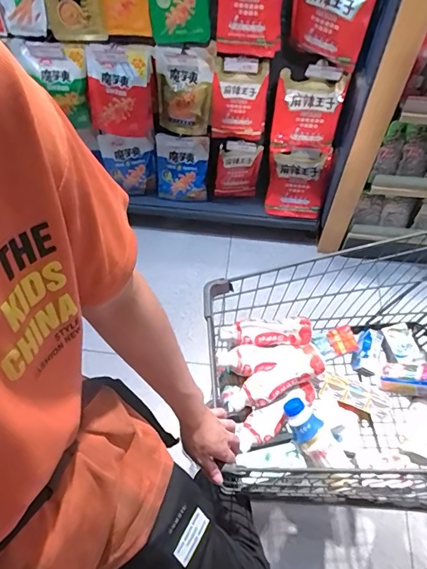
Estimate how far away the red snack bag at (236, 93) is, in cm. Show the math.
Opposite edges: (240, 56), (240, 139)
Actual size ≈ 27.6 cm
Size in the image = 139 − 56 = 83 px
Focal length ≈ 420 px
Depth = focal length × actual size ÷ size in the image = 420 × 27.6 ÷ 83 = 139.7 cm
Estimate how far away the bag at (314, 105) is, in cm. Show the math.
Opposite edges: (288, 68), (277, 149)
Actual size ≈ 27.5 cm
Size in the image = √((288 − 277)² + (149 − 68)²) = 82 px
Depth = focal length × actual size ÷ size in the image = 420 × 27.5 ÷ 82 = 140.9 cm
